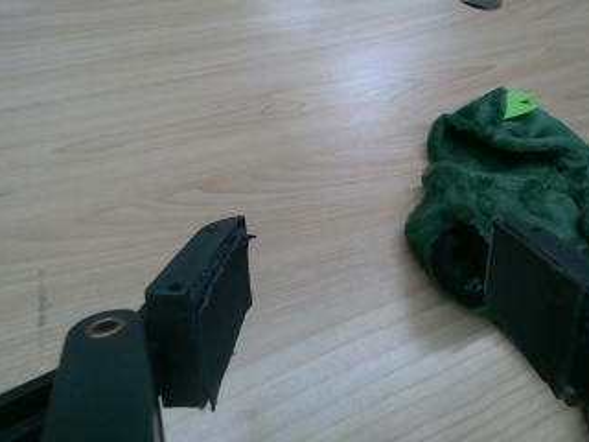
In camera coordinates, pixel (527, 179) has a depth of 9 in.
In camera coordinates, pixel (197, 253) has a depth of 3 in.
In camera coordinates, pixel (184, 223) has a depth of 9 in.
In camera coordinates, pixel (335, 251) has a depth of 8 in.
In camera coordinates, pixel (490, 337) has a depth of 7 in.
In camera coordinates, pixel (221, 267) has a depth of 3 in.
